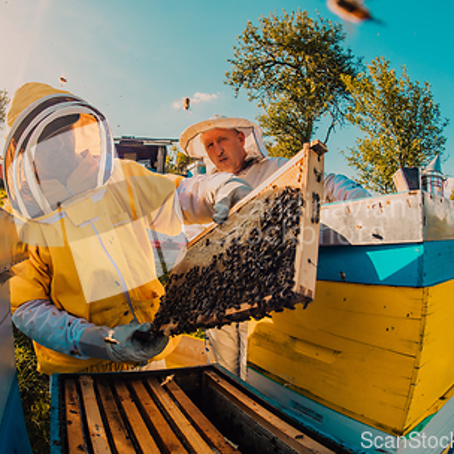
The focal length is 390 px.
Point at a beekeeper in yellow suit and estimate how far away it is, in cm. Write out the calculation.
Location: (91, 233)
Endpoints: (67, 93), (109, 368)
Size in the image = √((109 - 67)² + (368 - 93)²) = 278 px
Actual size ≈ 76.2 cm
Depth = focal length × actual size / size in the image = 390 × 76.2 / 278 = 106.9 cm
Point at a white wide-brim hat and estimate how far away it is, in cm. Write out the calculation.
Location: (221, 124)
Endpoints: (179, 139), (262, 135)
Size in the image = √((262 - 179)² + (139 - 135)²) = 83 px
Actual size ≈ 42.6 cm
Depth = focal length × actual size / size in the image = 390 × 42.6 / 83 = 200.2 cm
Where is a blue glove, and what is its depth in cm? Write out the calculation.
Location: (123, 342)
Endpoints: (79, 342), (166, 342)
Size in the image = 166 - 79 = 87 px
Actual size ≈ 21.9 cm
Depth = focal length × actual size / size in the image = 390 × 21.9 / 87 = 98.2 cm
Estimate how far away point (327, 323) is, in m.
0.939
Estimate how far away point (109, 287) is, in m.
1.054
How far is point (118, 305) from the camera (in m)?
1.080
